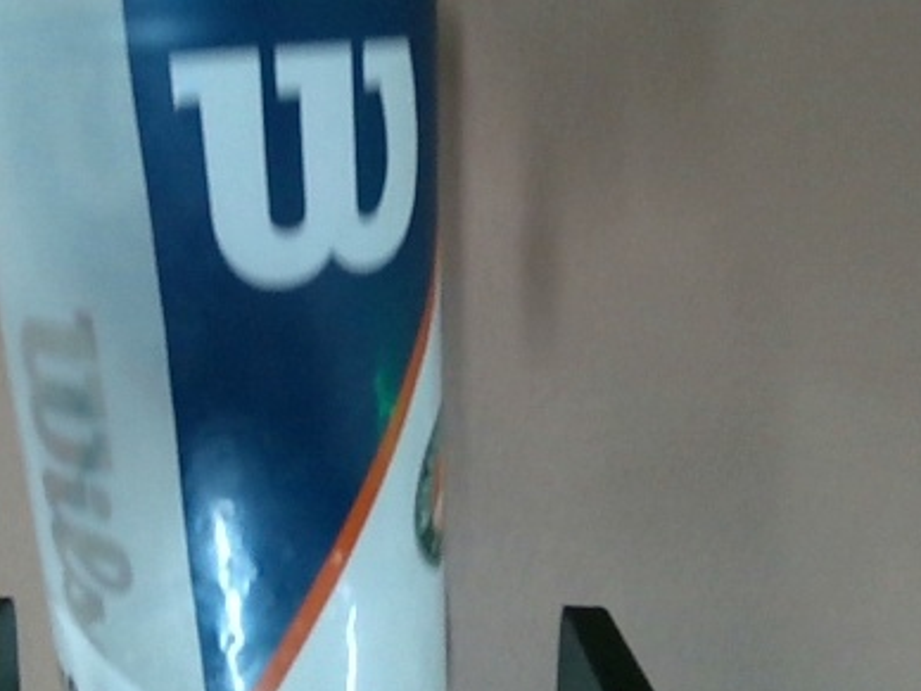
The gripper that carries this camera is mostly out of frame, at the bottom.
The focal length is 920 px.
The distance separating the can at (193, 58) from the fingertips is 106mm.
